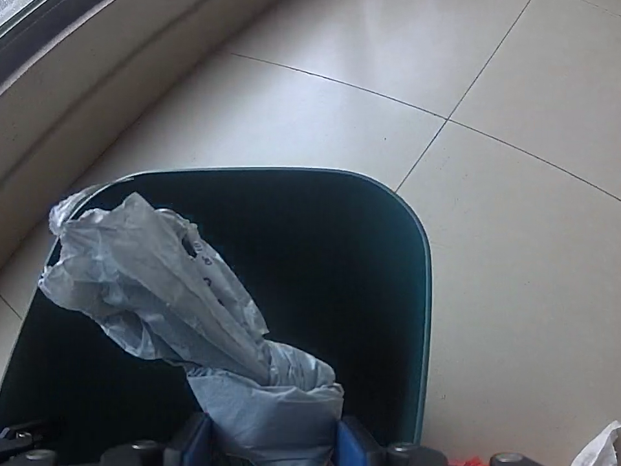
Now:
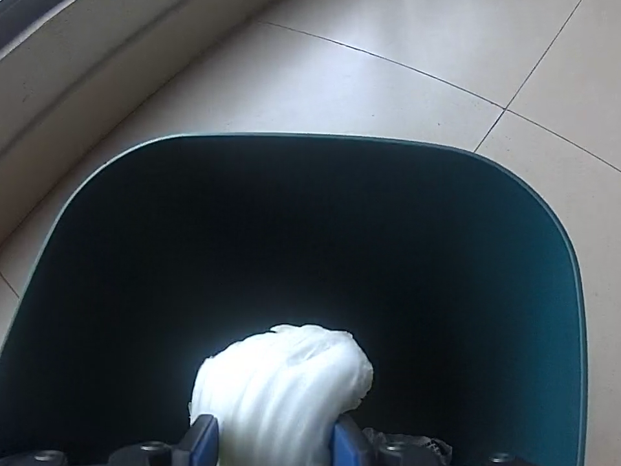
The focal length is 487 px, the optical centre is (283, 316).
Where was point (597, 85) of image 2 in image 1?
[537, 88]
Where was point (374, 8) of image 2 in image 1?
[328, 33]
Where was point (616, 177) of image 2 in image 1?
[552, 173]
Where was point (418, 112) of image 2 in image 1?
[366, 128]
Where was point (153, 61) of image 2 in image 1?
[128, 96]
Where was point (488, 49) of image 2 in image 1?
[432, 63]
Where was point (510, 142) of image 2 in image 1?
[450, 151]
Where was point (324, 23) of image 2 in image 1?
[282, 50]
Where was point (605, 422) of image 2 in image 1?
[543, 396]
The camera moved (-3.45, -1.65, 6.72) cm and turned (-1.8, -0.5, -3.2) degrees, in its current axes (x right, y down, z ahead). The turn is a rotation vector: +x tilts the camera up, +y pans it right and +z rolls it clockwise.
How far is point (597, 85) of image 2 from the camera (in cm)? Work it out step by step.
Same point in image 1: (537, 88)
Lens distortion: too large to triangulate
Depth by eye ≈ 52.3 cm
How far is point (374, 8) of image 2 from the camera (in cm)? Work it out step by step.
Same point in image 1: (328, 33)
Lens distortion: too large to triangulate
Depth by eye ≈ 66.4 cm
